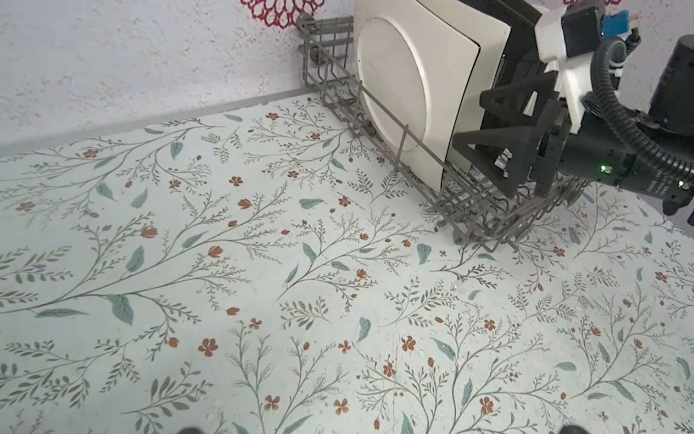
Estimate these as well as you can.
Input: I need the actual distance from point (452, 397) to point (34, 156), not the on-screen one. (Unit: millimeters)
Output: Approx. 542 mm.
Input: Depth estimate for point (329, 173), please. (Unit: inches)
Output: Approx. 21.1 in.
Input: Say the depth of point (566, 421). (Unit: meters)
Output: Approx. 0.348 m.
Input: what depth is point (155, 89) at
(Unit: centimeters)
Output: Approx. 57.7 cm.
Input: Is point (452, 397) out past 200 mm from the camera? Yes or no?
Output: Yes.
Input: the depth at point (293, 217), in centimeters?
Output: Approx. 47.4 cm.
